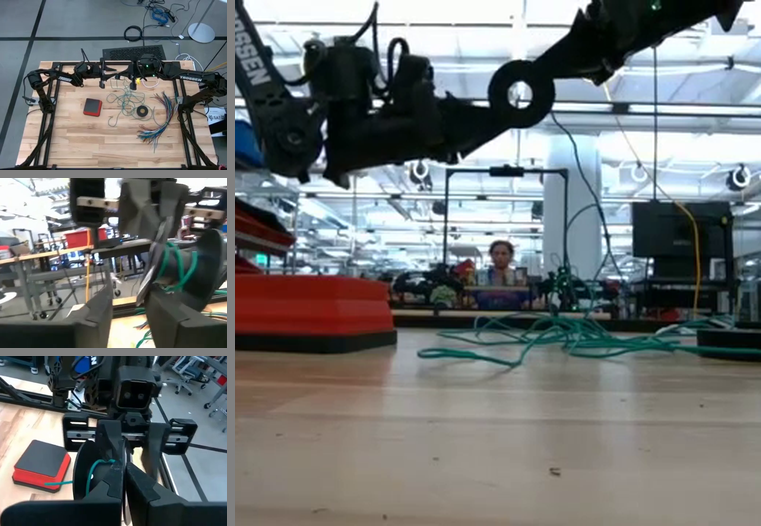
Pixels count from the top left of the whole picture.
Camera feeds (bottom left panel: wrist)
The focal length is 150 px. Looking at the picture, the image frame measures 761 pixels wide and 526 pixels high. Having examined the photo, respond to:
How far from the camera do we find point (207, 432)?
7.810 feet

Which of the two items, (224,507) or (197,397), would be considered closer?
(224,507)

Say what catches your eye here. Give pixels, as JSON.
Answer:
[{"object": "teal cord", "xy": [111, 461]}]

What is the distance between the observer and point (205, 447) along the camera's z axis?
206.0cm

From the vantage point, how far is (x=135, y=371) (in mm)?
194

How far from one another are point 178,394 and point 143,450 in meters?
3.339

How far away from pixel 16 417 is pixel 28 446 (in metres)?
0.198

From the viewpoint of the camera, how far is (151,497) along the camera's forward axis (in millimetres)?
60

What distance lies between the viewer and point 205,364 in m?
3.110

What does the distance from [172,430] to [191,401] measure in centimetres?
334.0

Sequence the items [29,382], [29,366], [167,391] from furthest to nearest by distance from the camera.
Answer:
[167,391] > [29,366] > [29,382]

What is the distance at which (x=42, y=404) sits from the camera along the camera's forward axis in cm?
55.3

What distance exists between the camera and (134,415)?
211mm

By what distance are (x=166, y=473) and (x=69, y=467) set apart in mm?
299

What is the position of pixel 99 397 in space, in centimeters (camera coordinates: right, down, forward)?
(-2.6, -8.5, 29.4)

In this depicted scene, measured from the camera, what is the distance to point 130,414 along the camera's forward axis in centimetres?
21.2

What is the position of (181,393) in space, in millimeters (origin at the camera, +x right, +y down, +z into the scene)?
(1431, -1004, 3251)

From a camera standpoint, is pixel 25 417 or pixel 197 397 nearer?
pixel 25 417
